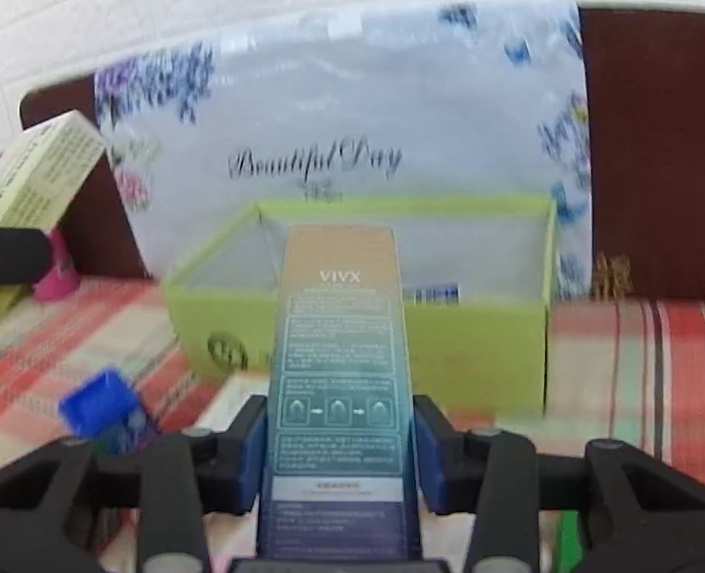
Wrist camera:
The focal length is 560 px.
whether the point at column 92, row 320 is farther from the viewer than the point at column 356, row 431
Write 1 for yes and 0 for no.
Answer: 1
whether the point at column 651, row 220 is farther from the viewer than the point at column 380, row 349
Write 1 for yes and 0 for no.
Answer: 1
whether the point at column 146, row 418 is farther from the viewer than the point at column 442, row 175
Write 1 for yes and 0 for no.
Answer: 0
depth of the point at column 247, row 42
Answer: About 18.1 inches.
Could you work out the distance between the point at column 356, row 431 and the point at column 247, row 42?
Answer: It's about 16.8 inches.
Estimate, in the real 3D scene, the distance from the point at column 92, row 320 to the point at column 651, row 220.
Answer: Just about 22.2 inches.
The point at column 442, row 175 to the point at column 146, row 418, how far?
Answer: Roughly 11.8 inches.
